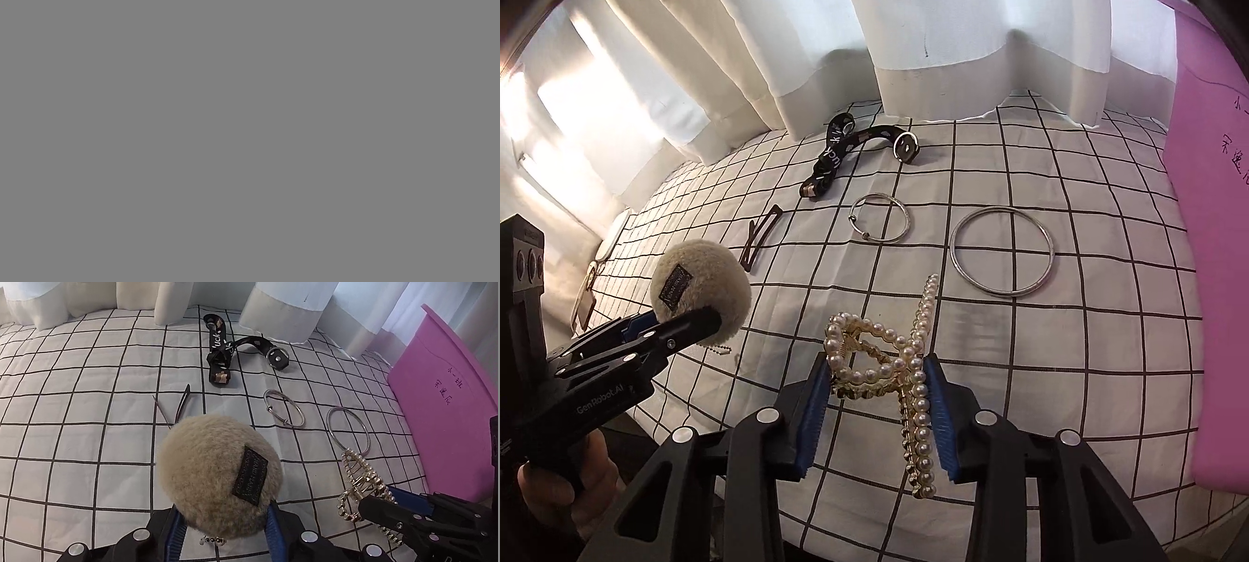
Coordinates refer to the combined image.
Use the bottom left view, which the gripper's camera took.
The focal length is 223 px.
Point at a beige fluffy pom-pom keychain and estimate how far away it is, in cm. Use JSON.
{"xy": [218, 474], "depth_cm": 8.9}
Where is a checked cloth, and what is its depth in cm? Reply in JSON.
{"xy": [44, 485], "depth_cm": 13.7}
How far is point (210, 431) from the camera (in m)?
0.097
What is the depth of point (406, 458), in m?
0.257
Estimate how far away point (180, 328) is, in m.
0.276
